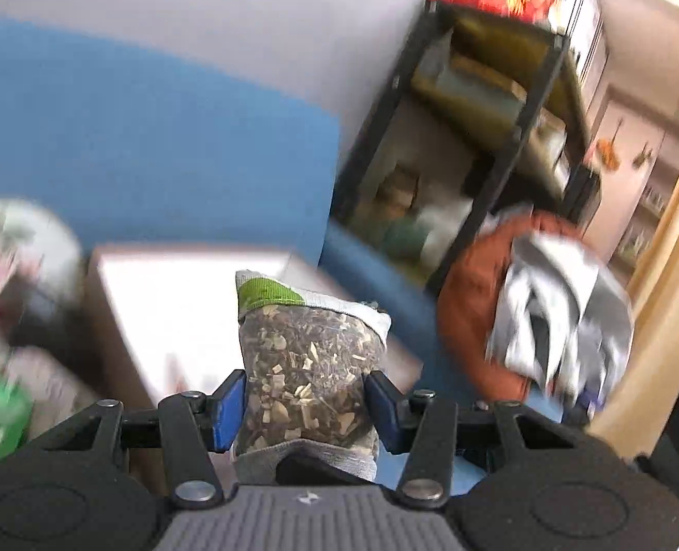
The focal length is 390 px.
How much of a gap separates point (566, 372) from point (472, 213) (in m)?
0.316

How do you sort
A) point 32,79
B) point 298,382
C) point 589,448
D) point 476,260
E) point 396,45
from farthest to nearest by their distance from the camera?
point 396,45 > point 476,260 > point 32,79 > point 298,382 > point 589,448

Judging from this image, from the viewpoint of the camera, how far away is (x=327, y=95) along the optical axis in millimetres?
607

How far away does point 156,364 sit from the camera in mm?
270

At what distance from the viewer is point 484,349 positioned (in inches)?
17.74

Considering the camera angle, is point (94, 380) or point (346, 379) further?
point (94, 380)

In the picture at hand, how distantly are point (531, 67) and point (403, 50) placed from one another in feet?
0.836

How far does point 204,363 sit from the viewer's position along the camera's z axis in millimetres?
301

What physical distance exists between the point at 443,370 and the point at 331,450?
0.394 m

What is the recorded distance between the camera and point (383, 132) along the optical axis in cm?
69.8

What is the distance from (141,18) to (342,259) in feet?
1.516

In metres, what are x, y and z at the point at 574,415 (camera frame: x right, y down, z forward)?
(0.486, 0.279, 0.637)

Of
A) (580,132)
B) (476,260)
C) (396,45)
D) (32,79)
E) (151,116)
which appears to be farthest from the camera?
(580,132)

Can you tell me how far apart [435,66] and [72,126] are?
0.623 m

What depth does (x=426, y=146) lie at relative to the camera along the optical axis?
0.862 metres

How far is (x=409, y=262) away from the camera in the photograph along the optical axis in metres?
0.827

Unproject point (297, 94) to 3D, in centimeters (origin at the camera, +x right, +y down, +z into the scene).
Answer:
(-6.3, -29.1, 56.6)

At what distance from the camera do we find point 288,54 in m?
0.512

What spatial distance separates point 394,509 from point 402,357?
0.384 meters

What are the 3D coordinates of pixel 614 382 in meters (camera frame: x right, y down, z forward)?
(0.598, 0.222, 0.648)

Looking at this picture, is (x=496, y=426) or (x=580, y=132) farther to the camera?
(x=580, y=132)

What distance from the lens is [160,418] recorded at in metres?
0.081
